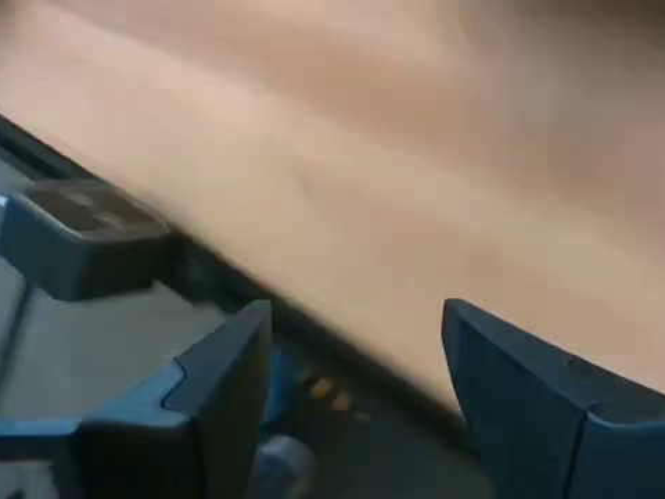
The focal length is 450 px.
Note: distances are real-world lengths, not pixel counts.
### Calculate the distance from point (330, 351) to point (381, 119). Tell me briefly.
It comes to 0.088 metres.

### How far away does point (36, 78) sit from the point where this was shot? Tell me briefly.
About 0.234 metres from the camera.

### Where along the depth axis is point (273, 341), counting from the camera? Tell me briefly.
That's 0.179 metres.

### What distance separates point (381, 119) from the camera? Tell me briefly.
0.163 metres.

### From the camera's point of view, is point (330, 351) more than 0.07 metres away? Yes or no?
yes

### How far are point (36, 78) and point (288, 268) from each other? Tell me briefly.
Looks like 0.179 metres.

